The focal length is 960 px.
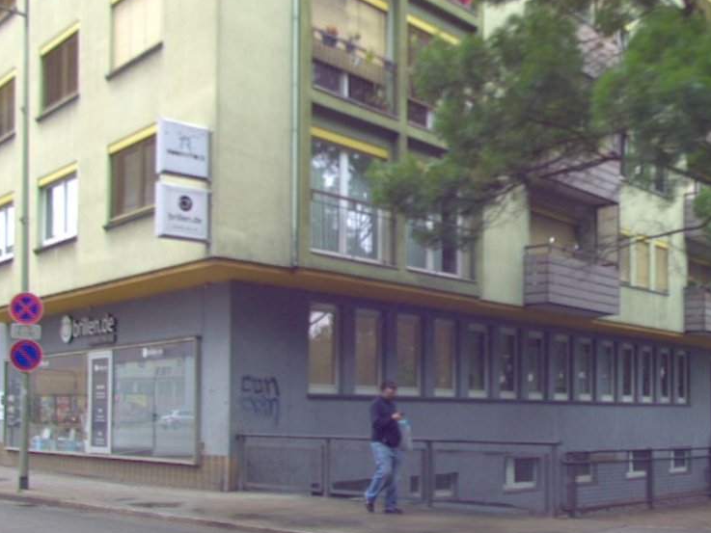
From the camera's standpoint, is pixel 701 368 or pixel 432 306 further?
pixel 701 368

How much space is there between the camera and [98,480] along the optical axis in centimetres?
2062

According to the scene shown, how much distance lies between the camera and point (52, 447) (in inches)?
898

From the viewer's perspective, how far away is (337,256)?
18.0 meters

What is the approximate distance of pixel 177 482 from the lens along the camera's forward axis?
18.0 m

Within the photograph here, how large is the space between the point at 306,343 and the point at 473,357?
5.85 metres

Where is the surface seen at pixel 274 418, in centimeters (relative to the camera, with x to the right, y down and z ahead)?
(-147, 271, 1754)

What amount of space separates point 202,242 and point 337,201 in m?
3.28

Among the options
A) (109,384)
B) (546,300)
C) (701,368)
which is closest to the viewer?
(109,384)

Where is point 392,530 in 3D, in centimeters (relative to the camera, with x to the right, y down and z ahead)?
(50, 351, 1287)

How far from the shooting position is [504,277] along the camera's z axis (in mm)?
21793

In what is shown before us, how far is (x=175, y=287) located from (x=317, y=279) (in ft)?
9.15

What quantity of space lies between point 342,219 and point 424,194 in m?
5.61

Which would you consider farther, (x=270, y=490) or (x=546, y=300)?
(x=546, y=300)

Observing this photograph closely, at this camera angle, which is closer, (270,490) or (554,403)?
(270,490)

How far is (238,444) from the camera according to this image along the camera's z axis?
663 inches

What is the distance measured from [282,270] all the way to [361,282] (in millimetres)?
1812

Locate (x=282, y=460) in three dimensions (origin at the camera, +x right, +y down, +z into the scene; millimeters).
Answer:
(-1354, 3479, 17653)

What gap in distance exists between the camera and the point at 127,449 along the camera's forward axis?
19.7 metres

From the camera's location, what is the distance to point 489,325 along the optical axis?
23.0 meters

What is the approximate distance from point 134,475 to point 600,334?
45.5 feet

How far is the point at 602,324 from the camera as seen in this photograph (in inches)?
989

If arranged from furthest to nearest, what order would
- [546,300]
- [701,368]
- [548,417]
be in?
[701,368] > [548,417] > [546,300]
